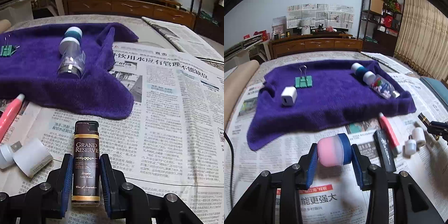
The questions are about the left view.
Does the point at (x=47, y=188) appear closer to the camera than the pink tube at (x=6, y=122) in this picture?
Yes.

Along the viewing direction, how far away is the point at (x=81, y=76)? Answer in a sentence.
Looking through the camera, the point at (x=81, y=76) is about 174 millimetres away.

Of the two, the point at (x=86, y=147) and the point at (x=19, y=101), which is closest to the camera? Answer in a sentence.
Comparing the point at (x=86, y=147) and the point at (x=19, y=101), the smaller distance from the camera belongs to the point at (x=86, y=147).

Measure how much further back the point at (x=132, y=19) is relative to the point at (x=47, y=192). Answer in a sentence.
Behind the point at (x=47, y=192), at a greater camera distance, sits the point at (x=132, y=19), by 368 millimetres.

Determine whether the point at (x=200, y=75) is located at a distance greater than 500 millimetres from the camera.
No.

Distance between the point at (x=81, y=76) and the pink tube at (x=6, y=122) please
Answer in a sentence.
The Euclidean distance from the point at (x=81, y=76) to the pink tube at (x=6, y=122) measures 110 millimetres.

